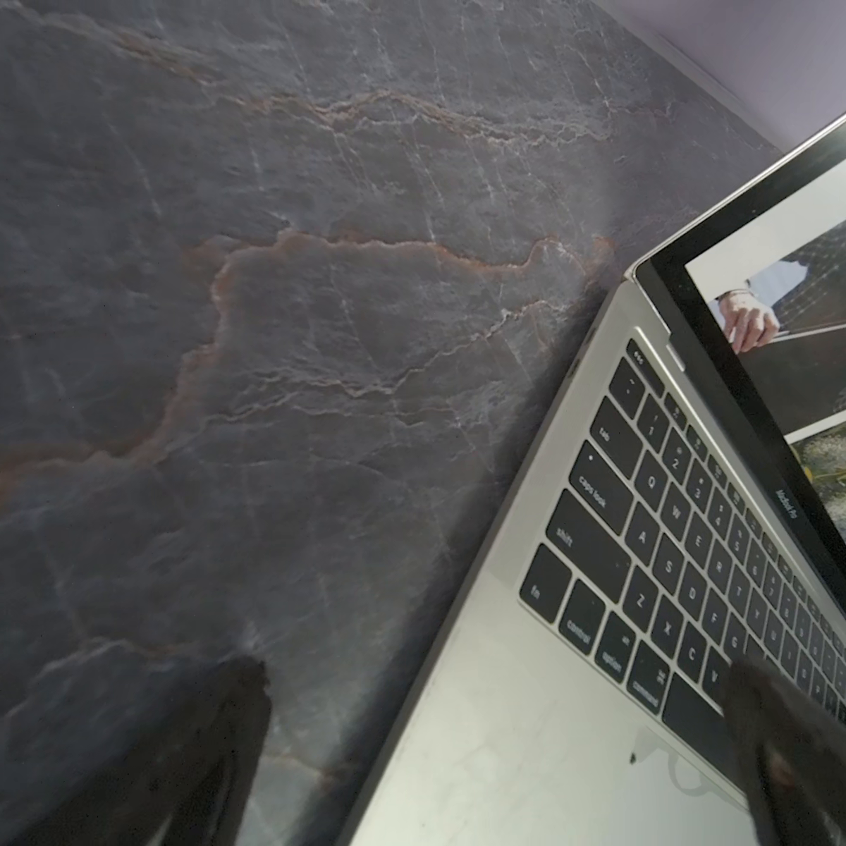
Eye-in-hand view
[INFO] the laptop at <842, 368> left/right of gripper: right
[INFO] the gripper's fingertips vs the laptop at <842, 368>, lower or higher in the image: lower
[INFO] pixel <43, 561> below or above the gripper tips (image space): above
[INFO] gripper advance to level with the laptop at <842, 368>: 12.2 centimeters
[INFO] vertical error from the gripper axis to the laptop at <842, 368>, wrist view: 1.6 centimeters up
